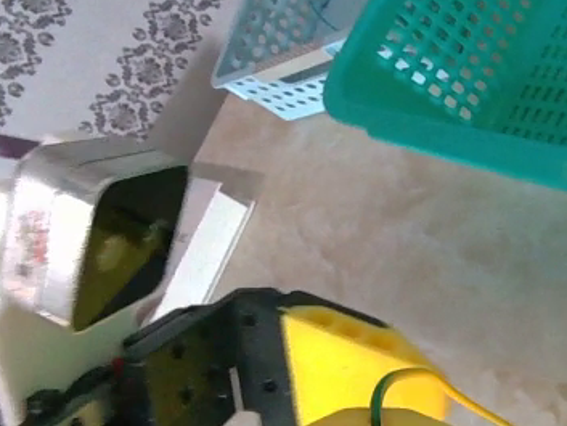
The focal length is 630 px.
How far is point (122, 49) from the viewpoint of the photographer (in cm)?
71.8

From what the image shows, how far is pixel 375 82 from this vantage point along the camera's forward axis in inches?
14.27

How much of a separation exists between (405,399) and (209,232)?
0.361m

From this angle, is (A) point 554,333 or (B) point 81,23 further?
(B) point 81,23

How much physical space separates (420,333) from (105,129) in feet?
1.559

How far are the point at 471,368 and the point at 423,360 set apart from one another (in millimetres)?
141

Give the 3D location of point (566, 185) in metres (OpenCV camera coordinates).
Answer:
(0.102, -0.010, 0.218)

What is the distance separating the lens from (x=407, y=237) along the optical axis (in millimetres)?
414

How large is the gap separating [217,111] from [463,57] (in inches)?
17.70

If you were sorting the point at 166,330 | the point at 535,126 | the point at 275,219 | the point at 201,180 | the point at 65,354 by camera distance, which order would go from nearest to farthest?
the point at 65,354, the point at 166,330, the point at 535,126, the point at 275,219, the point at 201,180

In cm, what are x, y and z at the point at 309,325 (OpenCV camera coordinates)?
(0.9, 3.8, 21.6)

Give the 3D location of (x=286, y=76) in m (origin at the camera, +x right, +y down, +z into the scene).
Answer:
(0.003, -0.109, 0.507)

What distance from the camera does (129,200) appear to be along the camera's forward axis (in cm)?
16.0

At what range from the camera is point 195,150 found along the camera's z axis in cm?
76.9

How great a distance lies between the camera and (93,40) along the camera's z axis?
701mm

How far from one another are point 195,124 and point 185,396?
1.955 ft

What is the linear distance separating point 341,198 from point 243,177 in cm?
15.3

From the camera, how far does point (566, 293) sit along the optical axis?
1.016 ft

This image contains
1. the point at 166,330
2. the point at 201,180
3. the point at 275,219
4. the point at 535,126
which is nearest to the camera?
the point at 166,330

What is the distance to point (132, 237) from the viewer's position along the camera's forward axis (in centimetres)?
16.9

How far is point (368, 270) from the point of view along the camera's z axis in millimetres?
427

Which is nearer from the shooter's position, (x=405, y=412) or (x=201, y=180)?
(x=405, y=412)

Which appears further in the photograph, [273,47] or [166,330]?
[273,47]
